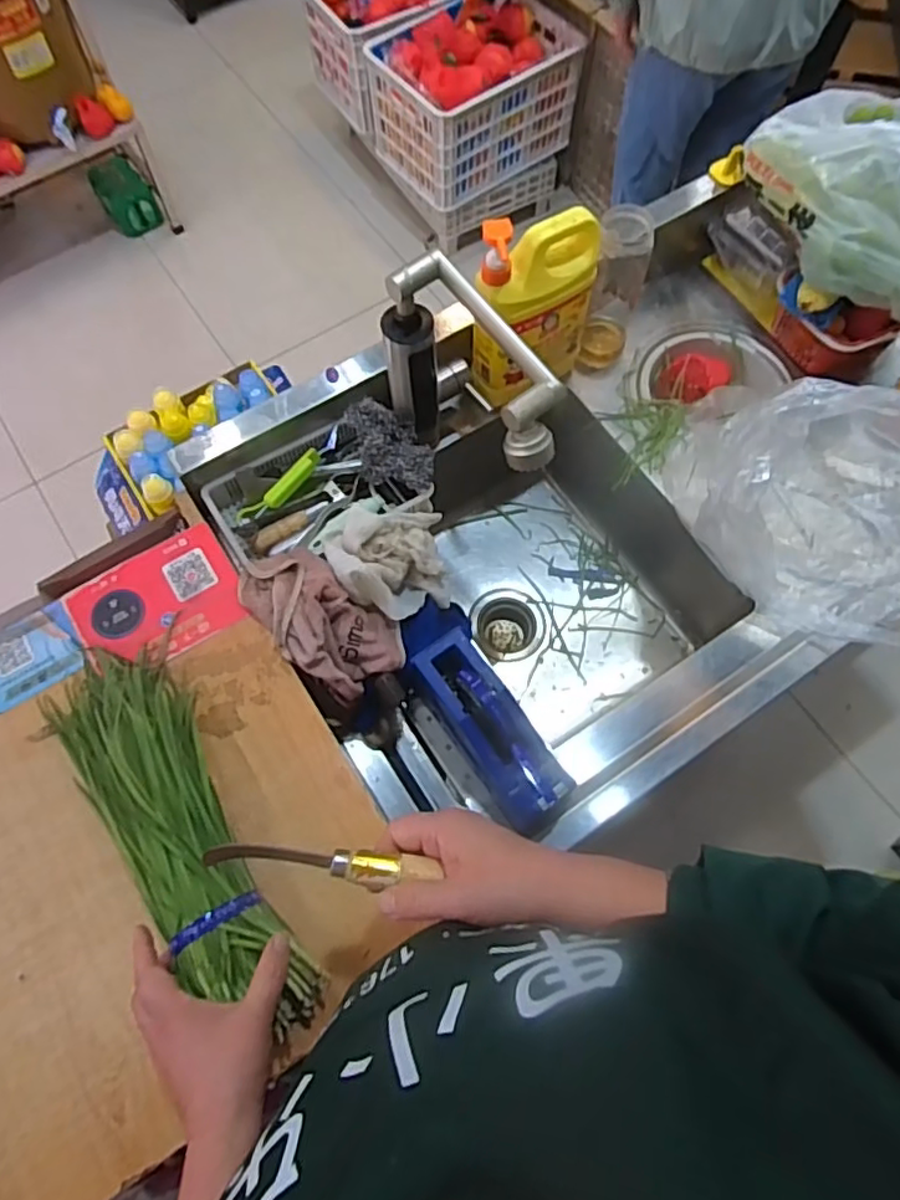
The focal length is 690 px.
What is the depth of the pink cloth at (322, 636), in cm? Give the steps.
Opposite edges: (251, 562), (377, 675)
True size ≈ 16.9 cm
Apparent size = √((377 − 251)² + (675 − 562)²) = 169 px
Depth = focal length × true size / apparent size = 690 × 16.9 / 169 = 69.0 cm
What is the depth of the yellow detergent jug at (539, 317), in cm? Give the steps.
Opposite edges: (505, 223), (497, 409)
True size ≈ 21.9 cm
Apparent size = √((505 − 497)² + (409 − 223)²) = 186 px
Depth = focal length × true size / apparent size = 690 × 21.9 / 186 = 81.2 cm
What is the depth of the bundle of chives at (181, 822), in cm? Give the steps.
Opposite edges: (89, 657), (286, 1042)
True size ≈ 36.0 cm
Apparent size = √((286 − 89)² + (1042 − 657)²) = 432 px
Depth = focal length × true size / apparent size = 690 × 36.0 / 432 = 57.5 cm
